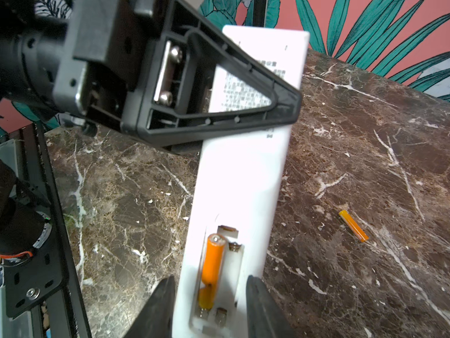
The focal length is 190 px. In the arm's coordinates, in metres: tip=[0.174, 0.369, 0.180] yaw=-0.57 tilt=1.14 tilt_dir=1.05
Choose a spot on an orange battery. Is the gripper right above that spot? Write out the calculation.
Orange battery: pixel (343, 214)
Going straight down, the gripper lands at: (210, 295)
Error right in the image ≈ 0.178 m
Error up in the image ≈ 0.111 m
Image right, in the arm's axes = (cos(yaw), sin(yaw)) = (cos(-0.57), sin(-0.57)) = (0.842, -0.540)
Image up, in the arm's axes = (-sin(yaw), cos(yaw)) = (0.540, 0.842)
Move = error right * image right + error up * image up = 0.178 * (0.842, -0.540) + 0.111 * (0.540, 0.842) = (0.210, -0.003) m
Target = tip + move = (0.174, 0.369) + (0.210, -0.003) = (0.384, 0.366) m
Distance to move = sqrt(0.210^2 + (-0.003)^2) = 0.210 m
Lined up (within 0.02 m)? 0.210 >= 0.02, so no
